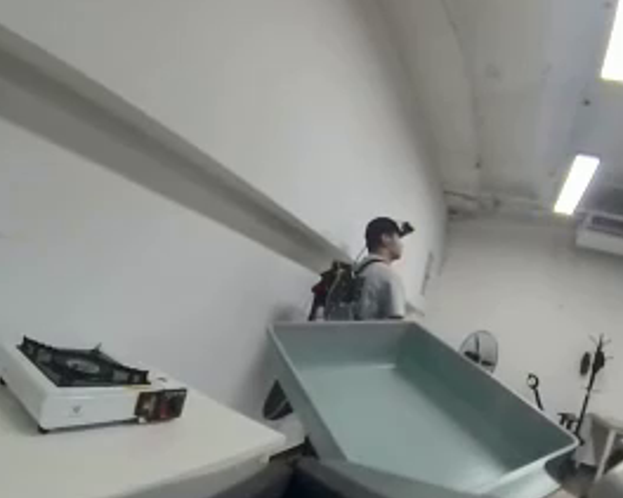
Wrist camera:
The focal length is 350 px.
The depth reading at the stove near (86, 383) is 1.7 ft.
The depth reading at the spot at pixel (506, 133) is 10.9 ft.
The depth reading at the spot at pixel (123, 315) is 3.6 ft.
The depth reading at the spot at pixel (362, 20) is 6.7 ft.
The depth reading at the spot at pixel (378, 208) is 8.7 ft.
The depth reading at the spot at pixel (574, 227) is 15.1 ft.
